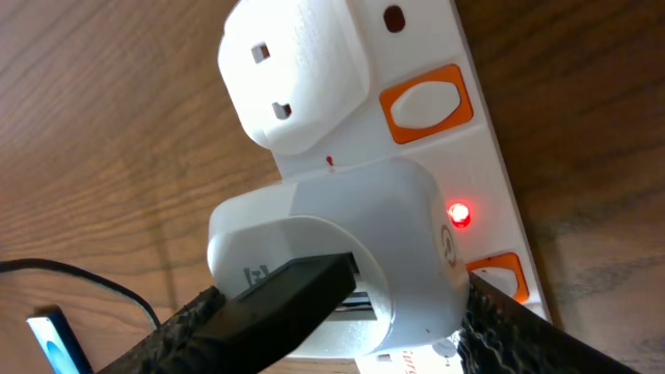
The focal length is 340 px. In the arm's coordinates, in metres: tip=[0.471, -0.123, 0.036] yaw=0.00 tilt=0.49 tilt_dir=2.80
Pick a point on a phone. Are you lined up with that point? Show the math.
Phone: at (49, 325)
Spot straight below the gripper: (328, 309)
Gap right in the picture ≈ -0.325 m
Gap up in the picture ≈ -0.156 m
Picture right, in the arm's axes = (cos(yaw), sin(yaw)) = (cos(0.00), sin(0.00)) = (1.000, 0.000)
Picture up, in the arm's axes = (-sin(yaw), cos(yaw)) = (0.000, 1.000)
Move = gap right × picture right + gap up × picture up = -0.325 × (1.000, 0.000) + (-0.156) × (0.000, 1.000) = (-0.325, -0.156) m
Target = tip + move = (0.471, -0.123) + (-0.325, -0.156) = (0.146, -0.279) m
Length of the move = √((-0.325)² + (-0.156)²) = 0.361 m
Lined up (within 0.02 m)? 0.361 ≥ 0.02, so no
